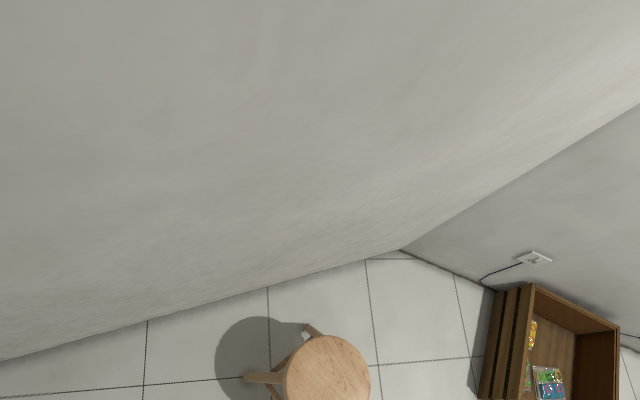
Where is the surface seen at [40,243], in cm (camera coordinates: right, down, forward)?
(-36.6, 5.7, 57.0)

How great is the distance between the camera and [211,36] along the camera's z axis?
0.322 metres

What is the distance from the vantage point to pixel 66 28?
0.900 ft

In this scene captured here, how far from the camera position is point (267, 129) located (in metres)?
0.482

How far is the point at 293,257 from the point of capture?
4.013 feet

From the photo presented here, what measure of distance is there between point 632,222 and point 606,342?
0.761 metres

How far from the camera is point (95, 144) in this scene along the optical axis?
0.402 meters

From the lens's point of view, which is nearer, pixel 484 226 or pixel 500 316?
pixel 484 226

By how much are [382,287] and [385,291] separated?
1.9cm

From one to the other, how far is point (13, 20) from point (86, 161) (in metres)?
0.186

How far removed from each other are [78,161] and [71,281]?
44.0 cm

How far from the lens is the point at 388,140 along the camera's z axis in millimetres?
630

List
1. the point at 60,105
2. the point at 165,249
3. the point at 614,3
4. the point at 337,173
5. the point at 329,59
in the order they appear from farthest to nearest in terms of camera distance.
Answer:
the point at 165,249 → the point at 337,173 → the point at 614,3 → the point at 329,59 → the point at 60,105

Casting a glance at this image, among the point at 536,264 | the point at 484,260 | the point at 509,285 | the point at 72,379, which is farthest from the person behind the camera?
the point at 509,285

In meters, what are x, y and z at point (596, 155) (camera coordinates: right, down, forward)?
(0.663, -0.107, 1.044)

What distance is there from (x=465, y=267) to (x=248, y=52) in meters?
1.611

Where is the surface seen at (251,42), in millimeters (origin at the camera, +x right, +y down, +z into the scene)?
(-54, -124, 342)

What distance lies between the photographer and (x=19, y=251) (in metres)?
0.572

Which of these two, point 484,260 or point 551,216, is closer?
point 551,216

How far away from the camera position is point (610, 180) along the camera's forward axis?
3.617 feet

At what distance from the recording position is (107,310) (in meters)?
1.079

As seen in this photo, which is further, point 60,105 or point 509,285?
point 509,285

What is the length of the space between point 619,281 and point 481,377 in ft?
1.993
